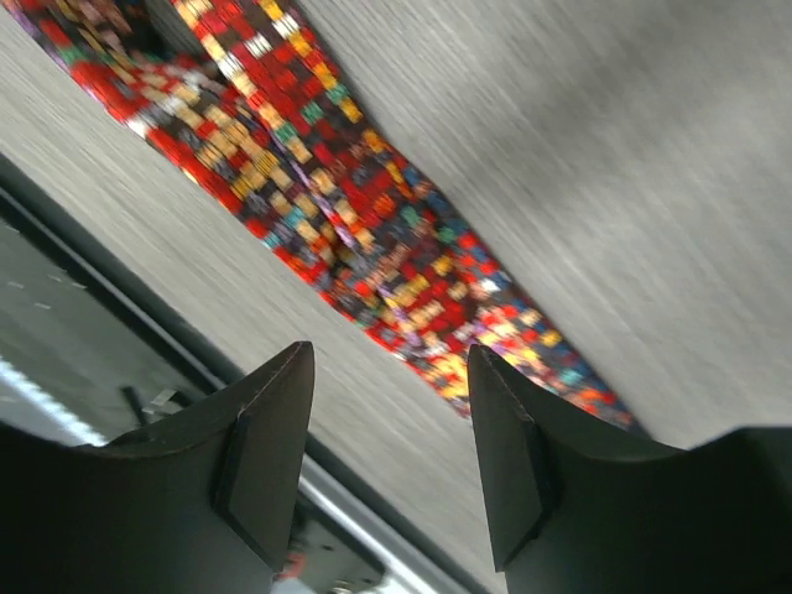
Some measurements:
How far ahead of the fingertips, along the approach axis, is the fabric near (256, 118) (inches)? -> approx. 3.2 in
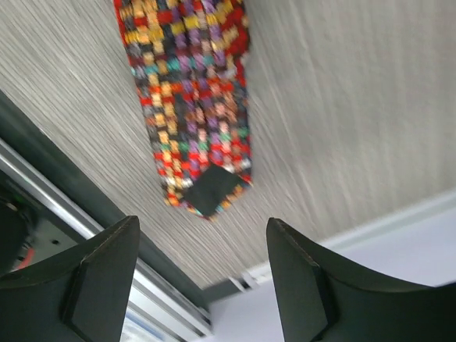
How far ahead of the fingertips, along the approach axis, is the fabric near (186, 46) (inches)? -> approx. 3.9 in
